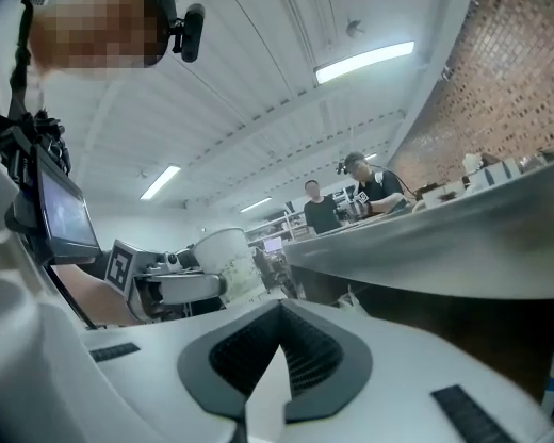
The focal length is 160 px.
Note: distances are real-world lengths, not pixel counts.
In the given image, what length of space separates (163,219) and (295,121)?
3520 mm

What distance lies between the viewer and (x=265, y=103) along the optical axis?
71.58 inches

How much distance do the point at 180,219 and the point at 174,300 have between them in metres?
4.289

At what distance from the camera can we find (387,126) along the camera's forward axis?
2.602 m

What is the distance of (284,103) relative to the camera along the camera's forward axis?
1.874 meters

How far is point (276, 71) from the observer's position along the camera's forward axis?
54.24 inches

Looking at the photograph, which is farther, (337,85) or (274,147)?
(274,147)

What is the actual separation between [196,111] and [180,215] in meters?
2.900

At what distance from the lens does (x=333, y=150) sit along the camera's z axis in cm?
331.3

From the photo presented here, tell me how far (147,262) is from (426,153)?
3538 millimetres

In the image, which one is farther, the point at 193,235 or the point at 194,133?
the point at 193,235

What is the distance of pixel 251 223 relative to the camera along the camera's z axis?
462.7cm

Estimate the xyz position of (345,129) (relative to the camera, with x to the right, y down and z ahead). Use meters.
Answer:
(1.344, -1.816, 2.735)

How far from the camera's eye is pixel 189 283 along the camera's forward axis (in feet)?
0.536

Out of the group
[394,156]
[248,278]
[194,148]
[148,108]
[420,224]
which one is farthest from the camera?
[394,156]

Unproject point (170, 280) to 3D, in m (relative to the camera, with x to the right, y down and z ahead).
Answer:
(-0.123, 0.069, 0.163)

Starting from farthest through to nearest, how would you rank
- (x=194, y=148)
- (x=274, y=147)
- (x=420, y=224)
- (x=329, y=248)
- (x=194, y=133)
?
(x=274, y=147) → (x=194, y=148) → (x=194, y=133) → (x=329, y=248) → (x=420, y=224)

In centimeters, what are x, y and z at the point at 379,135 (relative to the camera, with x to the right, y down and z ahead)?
(232.7, -194.9, 298.5)

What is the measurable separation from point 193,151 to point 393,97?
3.509 m

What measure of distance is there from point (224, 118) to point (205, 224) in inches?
113.51

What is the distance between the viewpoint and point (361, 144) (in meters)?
3.224

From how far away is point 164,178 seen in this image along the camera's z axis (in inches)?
82.94

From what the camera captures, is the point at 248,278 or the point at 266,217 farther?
the point at 266,217
